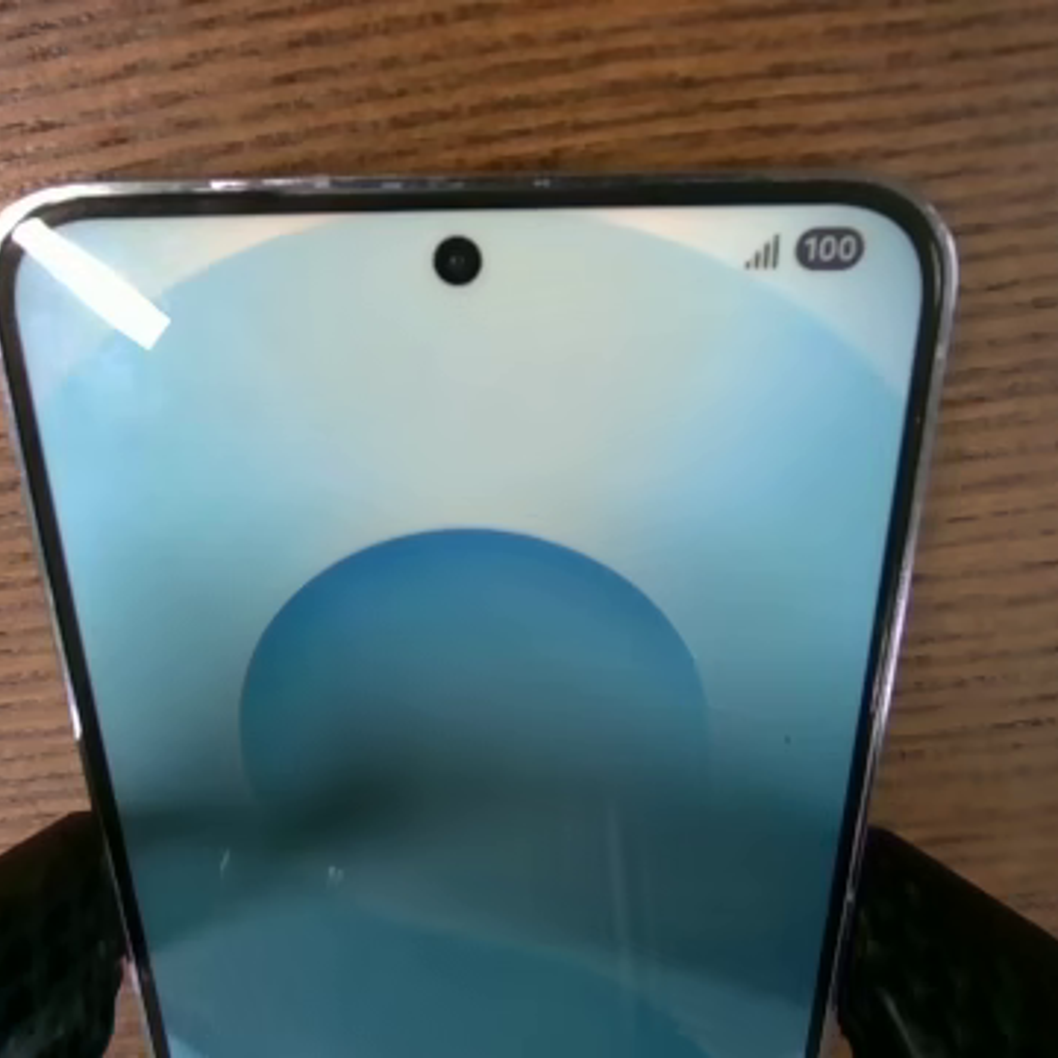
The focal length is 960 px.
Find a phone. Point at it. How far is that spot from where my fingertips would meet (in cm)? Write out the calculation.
Where the fingertips would meet: at (482, 869), depth: about 9.5 cm
Phone: at (474, 436), depth: about 7.5 cm
Forward = object depth - fingertip depth = 7.5 - 9.5 = -2.0 cm
Right of the fingertips: about 0.0 cm
Down from the fingertips: about -4.1 cm
Distance = sqrt(forward^2 + right^2 + down^2) = sqrt((-2.0)^2 + 0.0^2 + (-4.1)^2) = 4.6 cm
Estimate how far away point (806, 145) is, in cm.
7.5
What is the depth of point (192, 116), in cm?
7.4
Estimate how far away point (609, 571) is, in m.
0.079
